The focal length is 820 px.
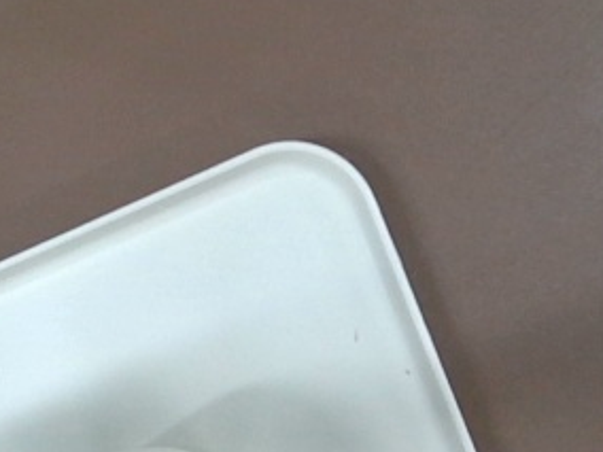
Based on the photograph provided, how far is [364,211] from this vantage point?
0.971 feet

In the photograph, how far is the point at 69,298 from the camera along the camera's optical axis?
317mm

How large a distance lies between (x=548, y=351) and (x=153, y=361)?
14.5 centimetres

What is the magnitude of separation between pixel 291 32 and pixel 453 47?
59 millimetres

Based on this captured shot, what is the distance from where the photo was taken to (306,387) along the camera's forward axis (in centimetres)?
29.8

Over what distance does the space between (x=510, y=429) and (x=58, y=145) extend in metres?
0.201

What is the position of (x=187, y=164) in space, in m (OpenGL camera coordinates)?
(-0.043, 0.023, -0.314)

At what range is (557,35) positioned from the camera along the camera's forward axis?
0.962ft

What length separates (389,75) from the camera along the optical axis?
30.3 cm

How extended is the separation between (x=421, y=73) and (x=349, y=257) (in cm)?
7.1

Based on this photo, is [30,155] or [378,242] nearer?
[378,242]

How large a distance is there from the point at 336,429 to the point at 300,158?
9.9 centimetres

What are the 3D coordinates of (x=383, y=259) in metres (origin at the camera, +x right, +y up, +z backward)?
(0.029, -0.013, -0.295)

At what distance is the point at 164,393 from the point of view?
308mm

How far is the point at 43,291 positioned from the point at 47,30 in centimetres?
10.2

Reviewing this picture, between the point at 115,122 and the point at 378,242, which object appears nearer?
the point at 378,242

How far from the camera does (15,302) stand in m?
0.321

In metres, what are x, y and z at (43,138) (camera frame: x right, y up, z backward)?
(-0.101, 0.034, -0.324)

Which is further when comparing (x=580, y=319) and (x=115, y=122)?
(x=115, y=122)

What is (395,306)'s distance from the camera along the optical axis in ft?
0.963

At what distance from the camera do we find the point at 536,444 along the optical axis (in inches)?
11.21
